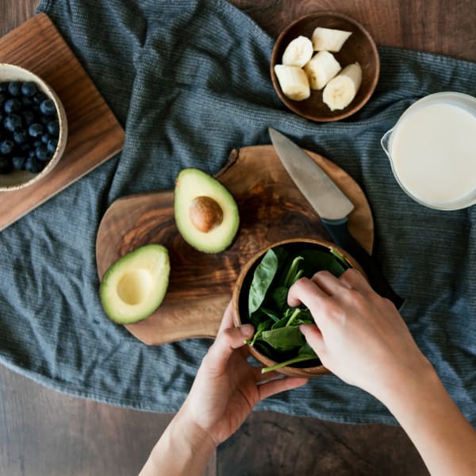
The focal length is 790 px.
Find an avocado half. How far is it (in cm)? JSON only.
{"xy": [205, 211], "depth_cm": 89.7}
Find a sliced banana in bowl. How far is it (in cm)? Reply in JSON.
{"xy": [324, 66], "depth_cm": 93.5}
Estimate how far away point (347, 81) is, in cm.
93.5
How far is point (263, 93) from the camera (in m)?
0.982
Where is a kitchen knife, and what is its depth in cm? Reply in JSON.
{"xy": [328, 207], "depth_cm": 93.2}
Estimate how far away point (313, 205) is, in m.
0.934
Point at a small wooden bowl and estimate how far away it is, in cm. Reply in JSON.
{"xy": [244, 293], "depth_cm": 86.1}
